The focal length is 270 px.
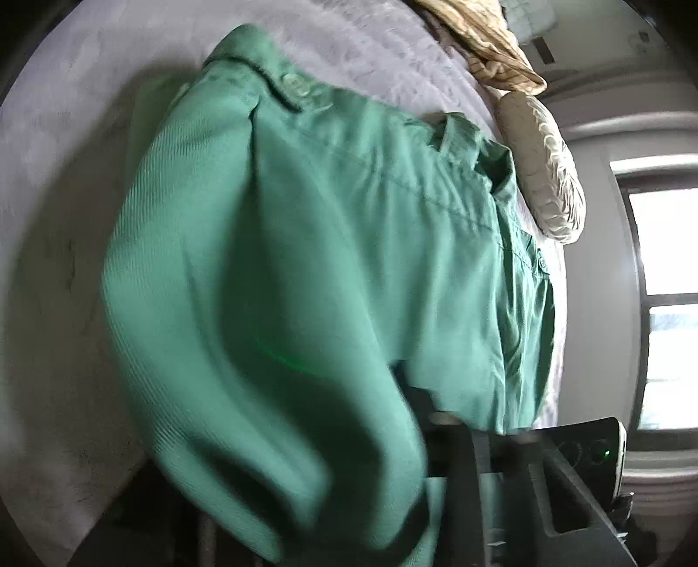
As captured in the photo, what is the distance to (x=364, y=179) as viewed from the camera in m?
0.143

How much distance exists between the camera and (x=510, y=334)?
0.225 m

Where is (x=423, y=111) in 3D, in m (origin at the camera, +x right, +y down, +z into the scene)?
(0.078, -0.195, 0.227)

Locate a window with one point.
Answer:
[667, 305]

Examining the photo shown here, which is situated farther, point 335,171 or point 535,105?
point 535,105

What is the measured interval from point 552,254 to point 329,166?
2.136ft

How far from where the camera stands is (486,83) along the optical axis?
0.428m

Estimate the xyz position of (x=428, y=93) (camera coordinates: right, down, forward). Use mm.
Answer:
(94, -244, 246)

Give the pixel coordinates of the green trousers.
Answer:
(331,244)

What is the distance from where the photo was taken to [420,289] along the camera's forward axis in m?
0.154

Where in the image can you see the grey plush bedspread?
(65, 174)

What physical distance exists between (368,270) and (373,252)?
0.010 meters

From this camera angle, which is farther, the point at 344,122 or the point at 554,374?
the point at 554,374

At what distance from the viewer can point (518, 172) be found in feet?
1.369

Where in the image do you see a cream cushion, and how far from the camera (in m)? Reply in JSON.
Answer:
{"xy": [554, 174], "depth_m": 0.361}

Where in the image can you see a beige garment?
[480,39]

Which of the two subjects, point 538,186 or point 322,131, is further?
point 538,186

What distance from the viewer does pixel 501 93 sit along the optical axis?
0.455 m

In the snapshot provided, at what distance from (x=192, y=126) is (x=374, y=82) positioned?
189 millimetres

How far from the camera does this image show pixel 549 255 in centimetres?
50.4

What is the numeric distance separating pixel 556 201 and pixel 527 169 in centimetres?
8.7

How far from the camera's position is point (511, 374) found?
0.219 meters
